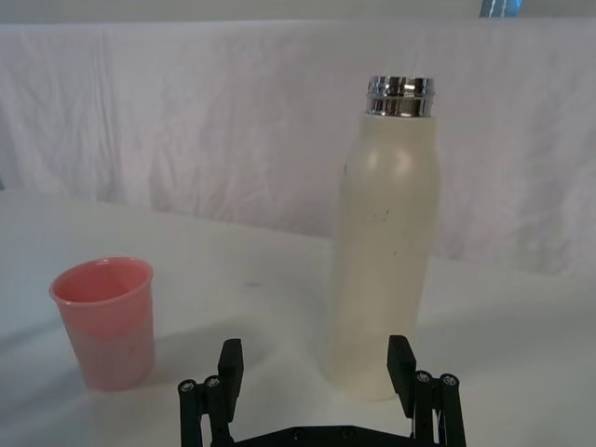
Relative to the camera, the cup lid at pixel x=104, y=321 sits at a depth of 0.24m.
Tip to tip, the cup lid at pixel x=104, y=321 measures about 0.10m.
